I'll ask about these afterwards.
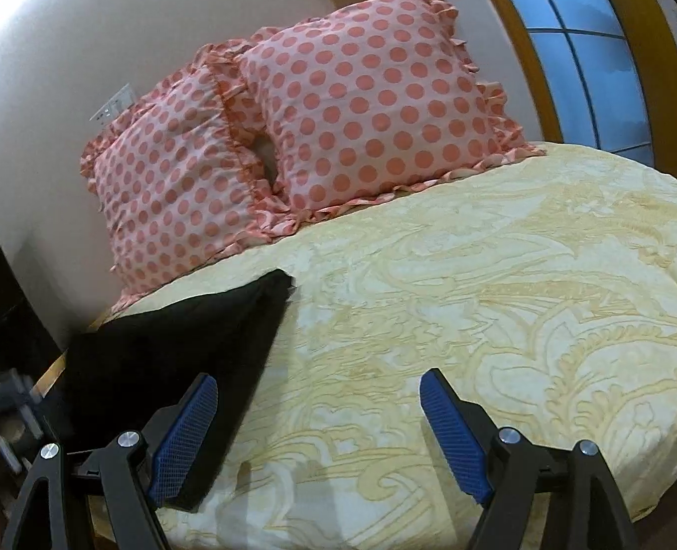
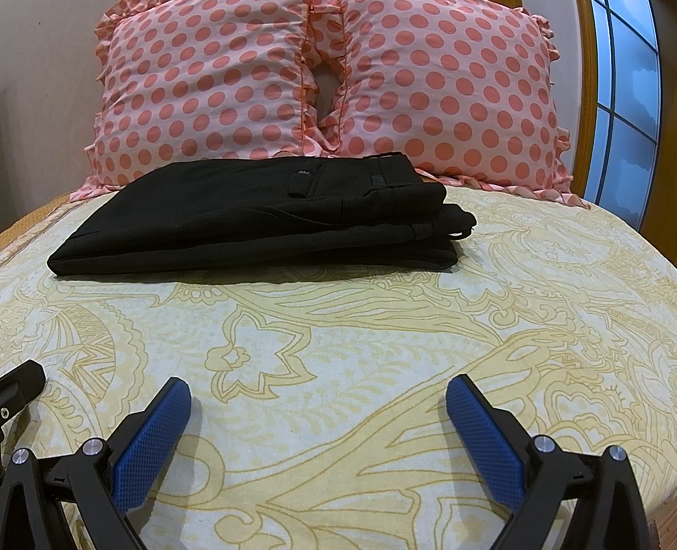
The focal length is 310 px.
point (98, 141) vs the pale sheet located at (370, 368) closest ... The pale sheet located at (370, 368)
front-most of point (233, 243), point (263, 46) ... Point (233, 243)
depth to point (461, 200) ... 340 millimetres
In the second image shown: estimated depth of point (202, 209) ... 229 millimetres
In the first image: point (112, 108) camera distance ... 536 millimetres
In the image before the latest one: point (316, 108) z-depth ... 426 millimetres
